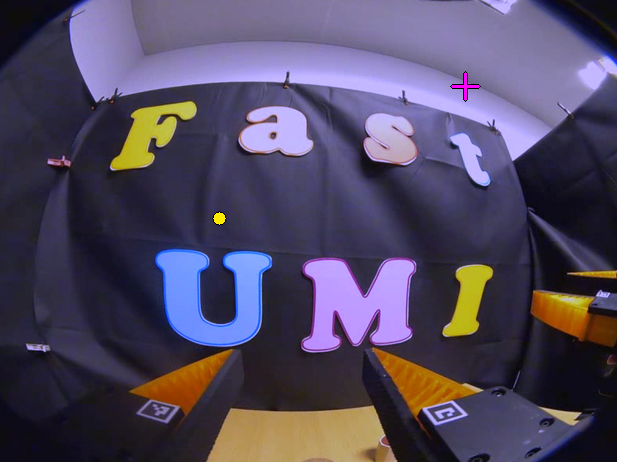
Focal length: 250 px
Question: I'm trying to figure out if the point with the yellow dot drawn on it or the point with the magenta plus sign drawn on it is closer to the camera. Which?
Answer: The point with the yellow dot drawn on it.

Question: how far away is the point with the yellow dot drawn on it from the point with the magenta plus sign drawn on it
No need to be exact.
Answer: 67 inches

